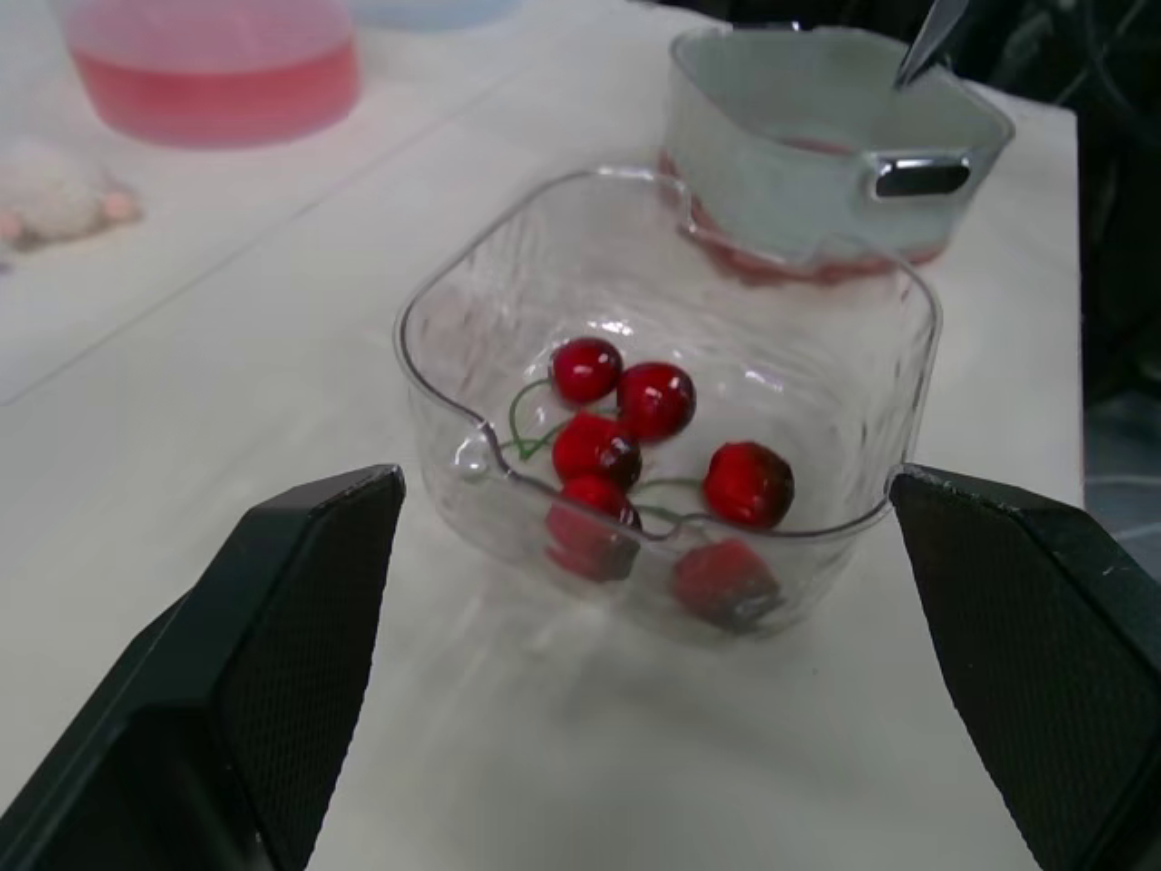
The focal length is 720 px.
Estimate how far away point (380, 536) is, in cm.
9.2
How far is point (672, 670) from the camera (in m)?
0.221
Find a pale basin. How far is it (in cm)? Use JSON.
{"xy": [779, 171], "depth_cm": 31.8}
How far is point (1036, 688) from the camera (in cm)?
7.0
